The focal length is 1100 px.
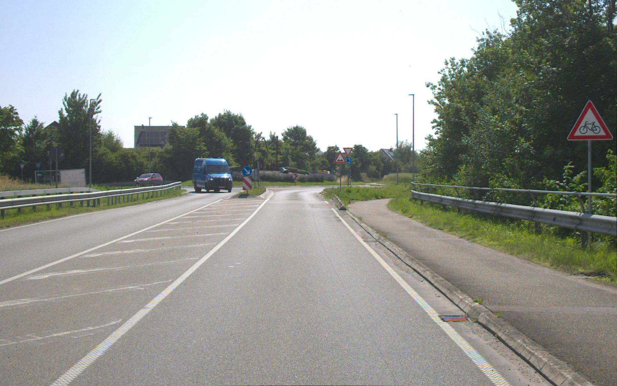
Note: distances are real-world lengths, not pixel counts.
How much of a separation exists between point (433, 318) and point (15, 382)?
5.22 m

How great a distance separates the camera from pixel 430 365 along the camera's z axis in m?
8.99

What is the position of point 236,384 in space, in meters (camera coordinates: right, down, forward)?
(-0.51, 1.42, 8.04)

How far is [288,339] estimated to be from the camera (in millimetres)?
10317

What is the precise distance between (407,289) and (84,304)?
14.5 ft

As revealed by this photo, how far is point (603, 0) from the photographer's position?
30.9 m

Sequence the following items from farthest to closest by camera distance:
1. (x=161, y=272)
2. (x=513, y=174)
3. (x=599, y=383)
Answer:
(x=513, y=174) > (x=161, y=272) > (x=599, y=383)

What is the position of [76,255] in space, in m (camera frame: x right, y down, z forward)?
(-4.23, 1.20, 20.19)

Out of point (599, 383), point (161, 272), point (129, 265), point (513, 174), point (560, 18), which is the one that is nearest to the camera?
point (599, 383)

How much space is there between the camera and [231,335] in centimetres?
1053

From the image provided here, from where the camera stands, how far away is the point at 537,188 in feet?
91.0

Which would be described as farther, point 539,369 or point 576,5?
point 576,5

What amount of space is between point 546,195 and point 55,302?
16.7 m

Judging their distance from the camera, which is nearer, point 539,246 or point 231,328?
point 231,328

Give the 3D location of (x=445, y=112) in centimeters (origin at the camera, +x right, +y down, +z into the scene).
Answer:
(606, -332, 4793)

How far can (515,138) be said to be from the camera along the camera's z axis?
31.6 m

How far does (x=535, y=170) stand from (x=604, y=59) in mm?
3440

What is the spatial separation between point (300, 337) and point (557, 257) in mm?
9061

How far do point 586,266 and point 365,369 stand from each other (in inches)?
350

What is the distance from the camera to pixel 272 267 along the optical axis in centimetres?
1816

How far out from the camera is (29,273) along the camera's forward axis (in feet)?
54.7

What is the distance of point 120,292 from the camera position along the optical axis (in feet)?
46.8

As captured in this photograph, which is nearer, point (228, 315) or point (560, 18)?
point (228, 315)
